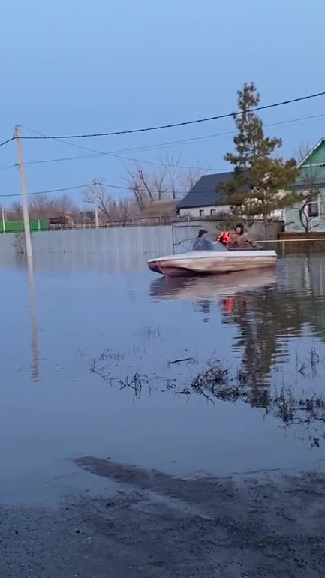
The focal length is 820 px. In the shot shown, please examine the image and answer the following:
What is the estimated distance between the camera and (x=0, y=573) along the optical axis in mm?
4705

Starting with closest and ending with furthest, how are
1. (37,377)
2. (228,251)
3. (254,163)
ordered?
(37,377)
(228,251)
(254,163)

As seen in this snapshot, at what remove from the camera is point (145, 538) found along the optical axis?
204 inches

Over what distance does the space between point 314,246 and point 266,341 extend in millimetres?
32284

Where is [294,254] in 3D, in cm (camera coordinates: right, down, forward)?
(666, -171, 4145)

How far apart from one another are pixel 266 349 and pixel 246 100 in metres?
33.9

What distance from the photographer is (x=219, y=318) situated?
1693cm

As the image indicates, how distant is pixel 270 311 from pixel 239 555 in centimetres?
1288

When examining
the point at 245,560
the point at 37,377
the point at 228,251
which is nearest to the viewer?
the point at 245,560

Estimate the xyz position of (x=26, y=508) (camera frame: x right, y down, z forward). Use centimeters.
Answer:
(-99, 160, 586)

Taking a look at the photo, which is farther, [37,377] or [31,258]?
[31,258]

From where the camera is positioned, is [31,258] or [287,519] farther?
[31,258]

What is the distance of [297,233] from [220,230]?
468 centimetres

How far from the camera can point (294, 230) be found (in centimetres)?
5236

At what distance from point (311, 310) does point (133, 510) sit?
489 inches

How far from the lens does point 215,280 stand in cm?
2666

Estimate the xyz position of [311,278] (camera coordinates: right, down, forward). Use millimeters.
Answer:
(4663, -313, 25791)

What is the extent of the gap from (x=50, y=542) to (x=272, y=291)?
1732 cm

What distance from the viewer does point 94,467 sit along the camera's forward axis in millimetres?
6936

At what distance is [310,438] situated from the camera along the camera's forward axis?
24.7ft

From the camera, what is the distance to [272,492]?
6.00m

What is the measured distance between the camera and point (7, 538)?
17.2 feet

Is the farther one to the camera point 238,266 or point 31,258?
point 31,258
